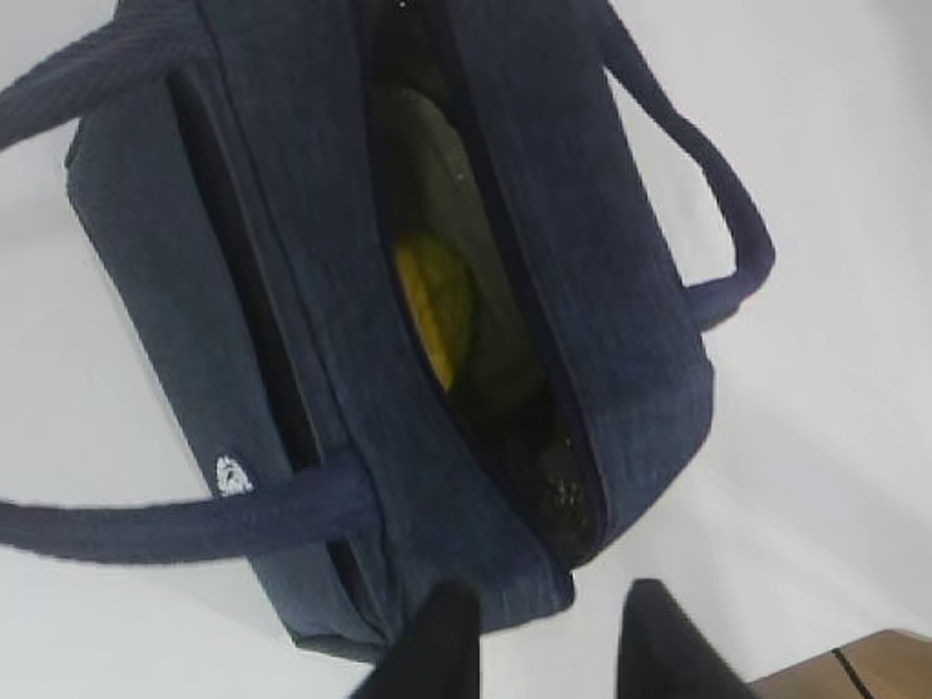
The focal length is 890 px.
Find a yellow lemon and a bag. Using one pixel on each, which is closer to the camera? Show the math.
Yellow lemon: pixel (429, 307), depth ~ 30.3 cm
Bag: pixel (316, 272), depth ~ 21.3 cm
Depths: 21.3 < 30.3
Closer to the camera: bag
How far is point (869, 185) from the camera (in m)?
0.54
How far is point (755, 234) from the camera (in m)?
0.34
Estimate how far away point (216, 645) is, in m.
0.36
